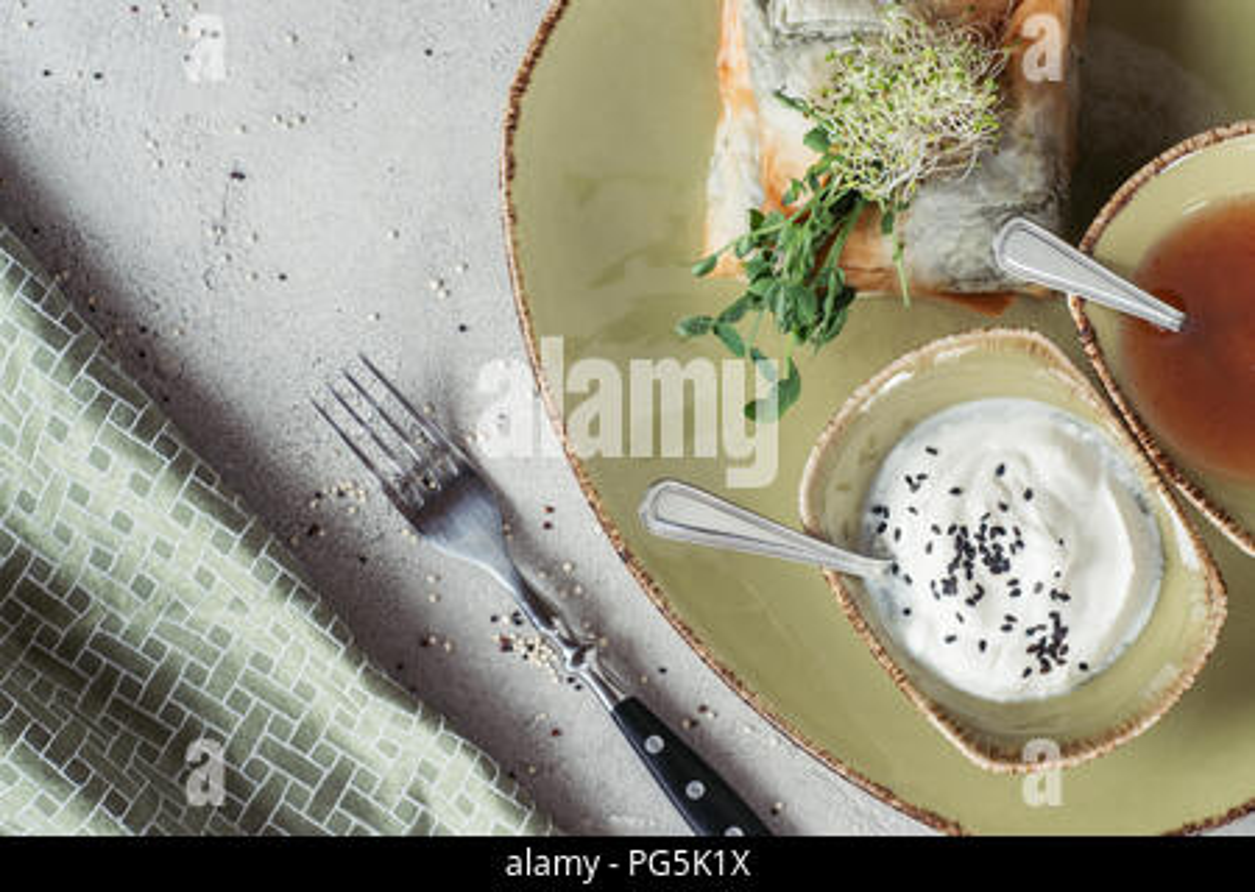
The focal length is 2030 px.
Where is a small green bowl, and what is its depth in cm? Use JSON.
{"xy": [1142, 659], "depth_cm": 52.2}
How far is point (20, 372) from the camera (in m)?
0.571
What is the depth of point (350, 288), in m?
0.587
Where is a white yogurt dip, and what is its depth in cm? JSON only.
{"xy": [1010, 550], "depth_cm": 51.8}
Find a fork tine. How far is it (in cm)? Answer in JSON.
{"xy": [416, 413], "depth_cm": 58.3}
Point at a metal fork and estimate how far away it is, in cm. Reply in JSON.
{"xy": [481, 542], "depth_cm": 57.7}
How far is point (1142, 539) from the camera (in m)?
0.524
